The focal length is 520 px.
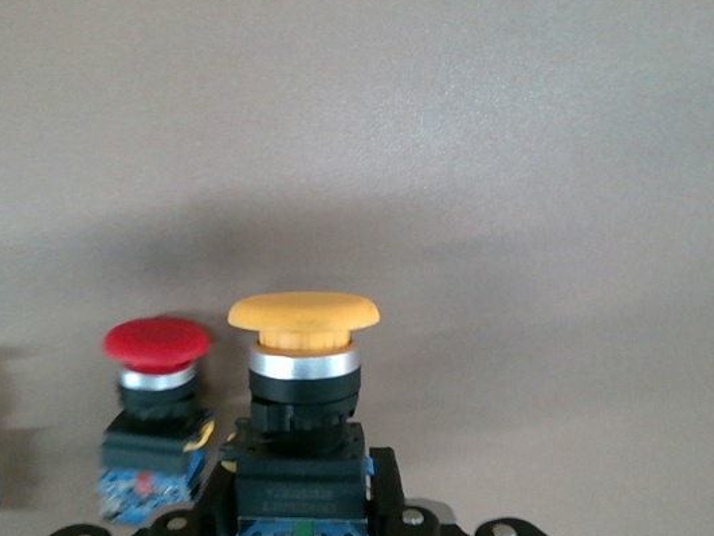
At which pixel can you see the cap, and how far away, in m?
(302, 313), 0.131 m

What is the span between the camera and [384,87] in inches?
7.83

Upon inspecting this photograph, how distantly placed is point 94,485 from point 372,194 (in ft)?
0.586

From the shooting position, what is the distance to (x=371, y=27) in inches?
7.69

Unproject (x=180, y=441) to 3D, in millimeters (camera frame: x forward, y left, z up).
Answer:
(194, 67, -66)

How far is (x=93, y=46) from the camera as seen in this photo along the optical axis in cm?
19.6

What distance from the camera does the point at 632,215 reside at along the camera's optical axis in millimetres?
207

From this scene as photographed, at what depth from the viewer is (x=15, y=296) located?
211 millimetres

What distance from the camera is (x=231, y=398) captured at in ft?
0.719

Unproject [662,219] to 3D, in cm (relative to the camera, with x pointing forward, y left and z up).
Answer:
(20.7, -12.0, 1.9)

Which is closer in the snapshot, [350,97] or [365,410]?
[350,97]

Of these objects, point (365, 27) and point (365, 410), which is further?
point (365, 410)

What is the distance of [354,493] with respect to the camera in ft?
0.416

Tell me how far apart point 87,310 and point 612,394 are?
0.732 feet

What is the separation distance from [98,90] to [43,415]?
0.140 meters

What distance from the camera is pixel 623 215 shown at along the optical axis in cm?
20.7

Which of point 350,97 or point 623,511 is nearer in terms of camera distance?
point 350,97

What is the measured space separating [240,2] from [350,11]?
4.1 cm
